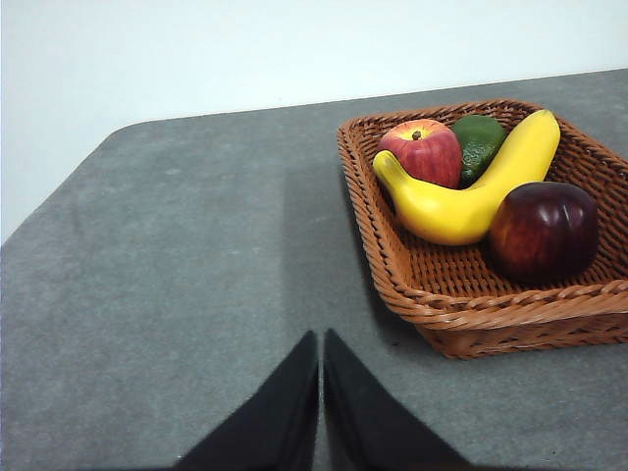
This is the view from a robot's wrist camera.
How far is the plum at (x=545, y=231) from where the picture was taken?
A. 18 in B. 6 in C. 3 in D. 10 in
D

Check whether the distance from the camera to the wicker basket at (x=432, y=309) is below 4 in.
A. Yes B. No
B

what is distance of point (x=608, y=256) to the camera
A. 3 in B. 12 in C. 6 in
B

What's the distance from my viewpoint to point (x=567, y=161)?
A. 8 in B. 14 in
B

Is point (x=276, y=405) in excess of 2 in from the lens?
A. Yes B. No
A

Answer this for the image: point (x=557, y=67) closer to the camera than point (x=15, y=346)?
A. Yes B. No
B

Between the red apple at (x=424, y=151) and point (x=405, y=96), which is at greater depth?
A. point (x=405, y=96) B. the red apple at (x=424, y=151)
A

